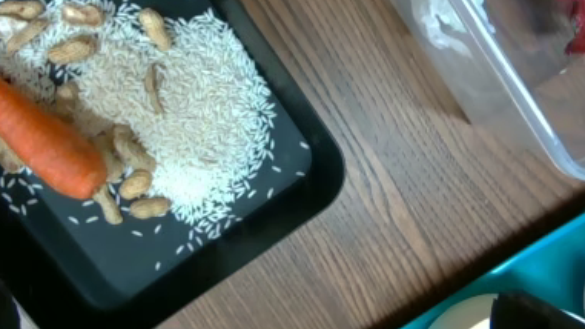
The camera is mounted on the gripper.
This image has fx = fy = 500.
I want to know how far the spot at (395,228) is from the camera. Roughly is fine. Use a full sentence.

The distance from the camera to the spot at (395,228) is 0.33 m.

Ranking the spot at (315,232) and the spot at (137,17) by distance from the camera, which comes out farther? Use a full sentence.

For the spot at (315,232) versus the spot at (137,17), the deeper object is the spot at (315,232).

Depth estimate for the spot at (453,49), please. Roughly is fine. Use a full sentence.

The camera sees the spot at (453,49) at a depth of 0.29 m.

